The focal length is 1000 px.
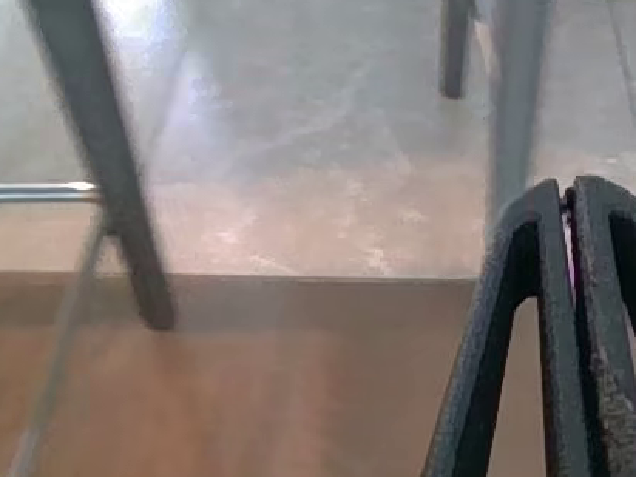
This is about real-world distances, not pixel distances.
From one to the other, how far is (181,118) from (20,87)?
0.23 m

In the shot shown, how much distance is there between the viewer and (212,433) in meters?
0.96

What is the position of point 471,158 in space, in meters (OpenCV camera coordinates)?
(0.193, -0.100, 1.218)

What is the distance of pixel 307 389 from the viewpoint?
982 mm

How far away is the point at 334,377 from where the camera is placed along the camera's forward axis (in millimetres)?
989

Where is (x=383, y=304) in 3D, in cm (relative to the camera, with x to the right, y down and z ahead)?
(7.3, 7.0, 105.4)

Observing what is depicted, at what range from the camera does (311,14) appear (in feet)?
4.86

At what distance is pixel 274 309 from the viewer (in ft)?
3.48

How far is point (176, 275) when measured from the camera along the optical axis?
1.11m

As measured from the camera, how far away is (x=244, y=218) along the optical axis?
1.17 m

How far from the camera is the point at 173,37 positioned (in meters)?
1.44

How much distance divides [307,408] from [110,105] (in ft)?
1.11

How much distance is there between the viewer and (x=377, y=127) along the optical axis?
1275 millimetres

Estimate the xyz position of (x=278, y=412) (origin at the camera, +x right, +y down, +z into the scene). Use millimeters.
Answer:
(-33, 166, 964)
